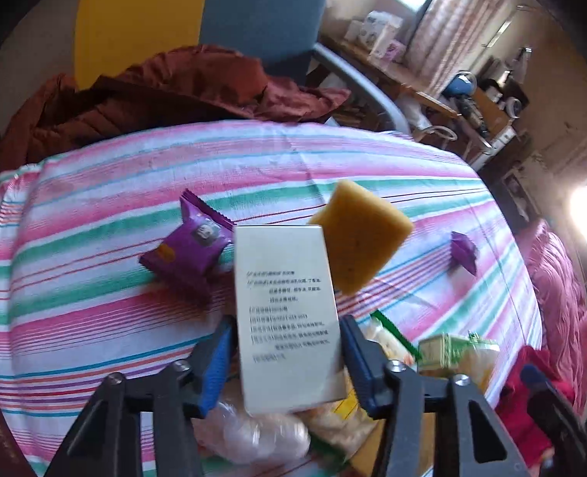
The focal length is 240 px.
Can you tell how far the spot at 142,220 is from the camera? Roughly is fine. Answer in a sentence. The image puts the spot at 142,220 at a depth of 16cm.
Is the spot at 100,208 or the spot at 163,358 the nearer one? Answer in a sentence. Weighing the spot at 100,208 against the spot at 163,358 for camera distance, the nearer is the spot at 163,358.
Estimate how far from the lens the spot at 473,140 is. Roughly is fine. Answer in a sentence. The spot at 473,140 is at a depth of 111cm.
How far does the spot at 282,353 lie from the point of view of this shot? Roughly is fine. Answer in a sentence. Seen from the camera, the spot at 282,353 lies at a depth of 10cm.
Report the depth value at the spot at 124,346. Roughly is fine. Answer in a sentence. The camera sees the spot at 124,346 at a depth of 11cm.
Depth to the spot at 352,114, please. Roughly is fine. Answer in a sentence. The spot at 352,114 appears at a camera distance of 113cm.
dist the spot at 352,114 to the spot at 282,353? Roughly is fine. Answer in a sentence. The direct distance between the spot at 352,114 and the spot at 282,353 works out to 131cm.
